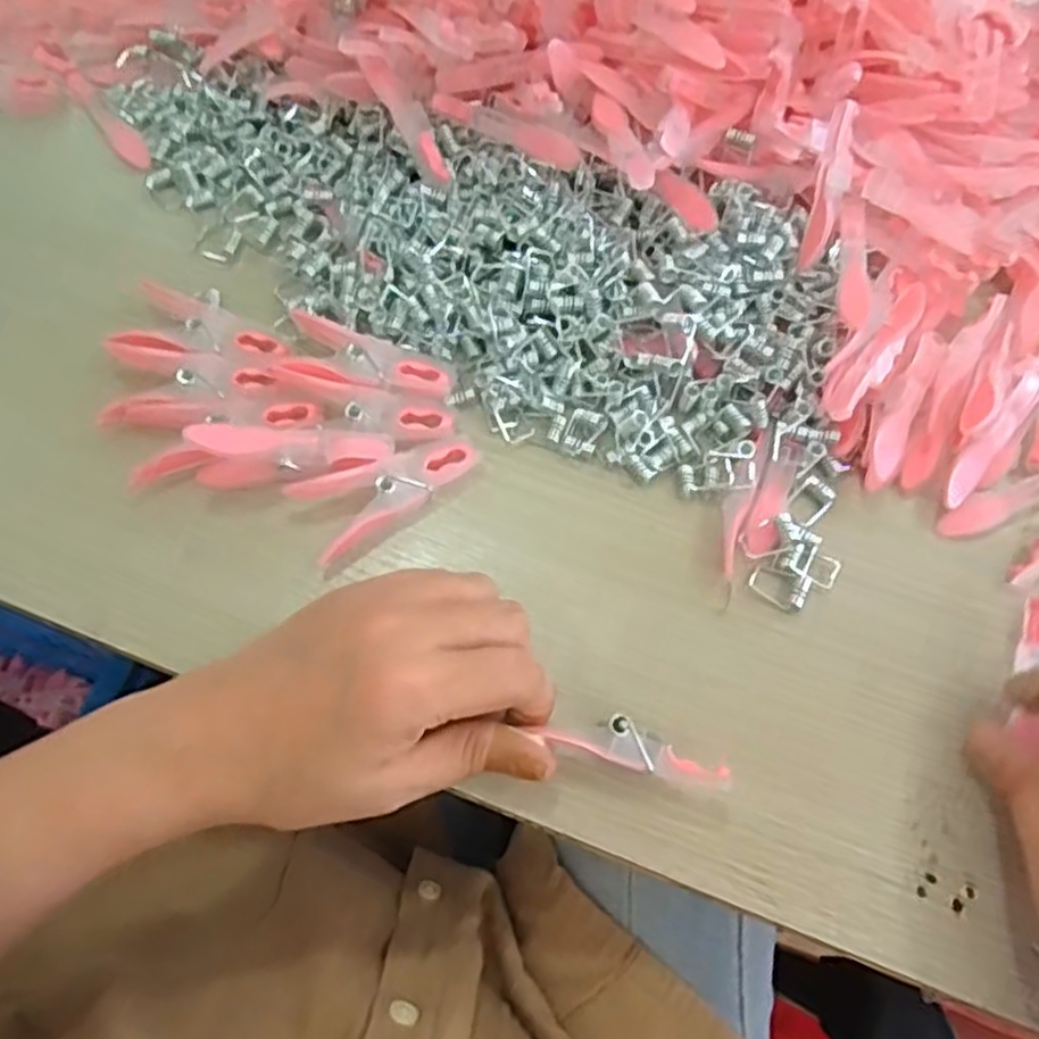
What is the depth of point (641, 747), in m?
0.273
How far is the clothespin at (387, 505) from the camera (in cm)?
32.9
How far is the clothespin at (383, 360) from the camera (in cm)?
35.7
